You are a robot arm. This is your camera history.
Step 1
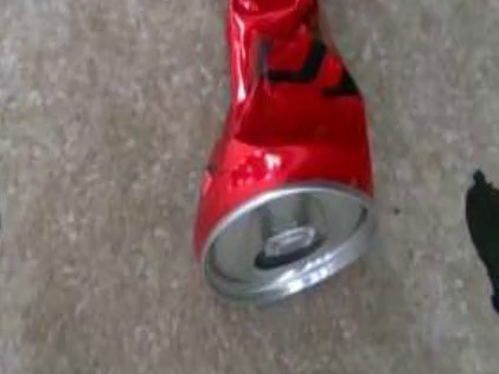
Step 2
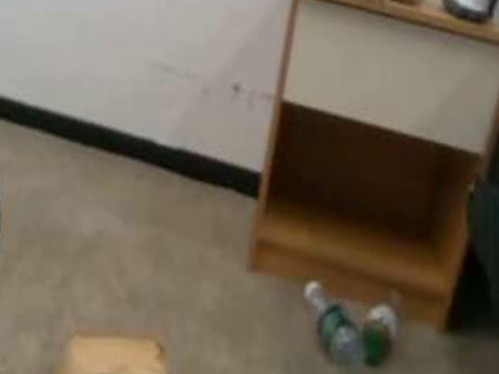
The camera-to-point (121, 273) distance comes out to 41.5 inches.
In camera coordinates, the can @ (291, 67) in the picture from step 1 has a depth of 6.4 inches.
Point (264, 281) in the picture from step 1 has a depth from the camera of 7.2 inches.
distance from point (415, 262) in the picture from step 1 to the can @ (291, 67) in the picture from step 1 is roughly 2.9 inches
